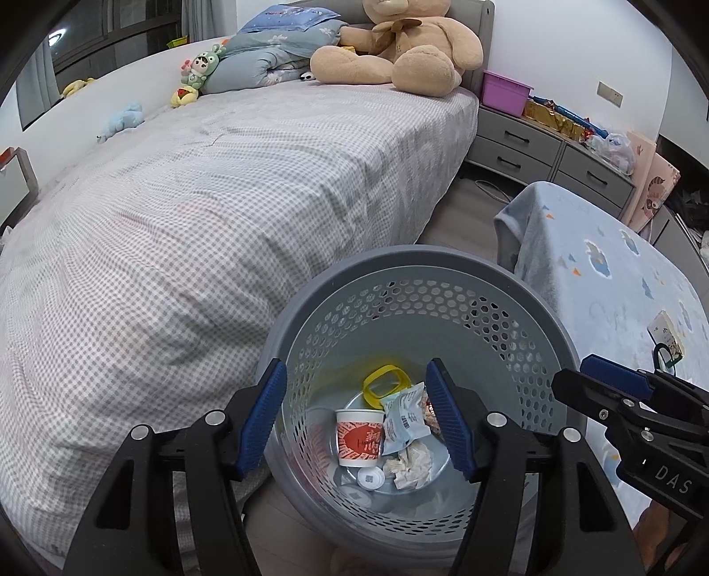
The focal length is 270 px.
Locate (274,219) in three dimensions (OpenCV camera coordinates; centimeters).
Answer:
(-7.8, -8.0, 24.5)

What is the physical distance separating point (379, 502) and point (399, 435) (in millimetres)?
106

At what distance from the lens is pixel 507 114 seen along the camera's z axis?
91.7 cm

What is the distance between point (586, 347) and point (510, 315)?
10.2cm

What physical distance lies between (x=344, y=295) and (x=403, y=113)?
461mm

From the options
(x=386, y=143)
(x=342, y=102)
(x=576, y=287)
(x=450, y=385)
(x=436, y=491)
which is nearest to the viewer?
(x=450, y=385)

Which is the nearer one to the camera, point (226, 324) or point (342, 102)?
point (226, 324)

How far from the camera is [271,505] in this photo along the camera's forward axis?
1.406 feet

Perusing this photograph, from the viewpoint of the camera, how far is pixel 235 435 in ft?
0.23

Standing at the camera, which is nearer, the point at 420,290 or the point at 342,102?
the point at 420,290

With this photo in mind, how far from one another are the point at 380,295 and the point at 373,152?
0.22 m

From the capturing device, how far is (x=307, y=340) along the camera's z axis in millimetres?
228

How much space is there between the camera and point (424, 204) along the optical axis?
67.4cm

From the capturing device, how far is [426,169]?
579mm

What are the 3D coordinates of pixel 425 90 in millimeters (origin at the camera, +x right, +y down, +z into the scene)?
(215, -661, 642)

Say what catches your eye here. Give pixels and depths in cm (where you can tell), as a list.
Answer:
- grey perforated trash basket (545, 310): 20.6 cm
- yellow ring (384, 383)
- big teddy bear (399, 44)
- white round lid (370, 478): 32.2 cm
- bed (199, 199): 23.1 cm
- pale blue wipes packet (406, 419): 34.5 cm

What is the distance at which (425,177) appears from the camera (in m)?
0.58

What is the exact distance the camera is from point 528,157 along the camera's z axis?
1002 mm
